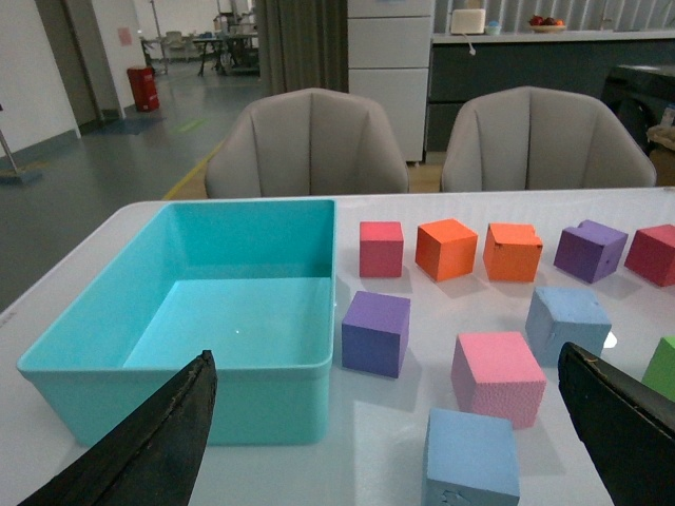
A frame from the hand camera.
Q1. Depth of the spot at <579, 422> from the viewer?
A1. 3.6 inches.

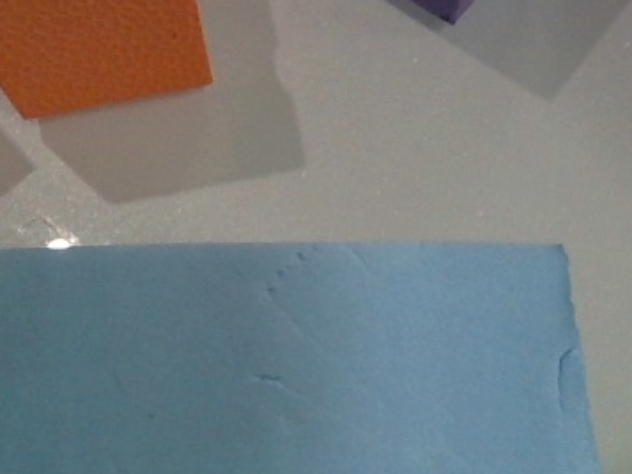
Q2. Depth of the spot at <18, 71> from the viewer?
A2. 7.6 inches.

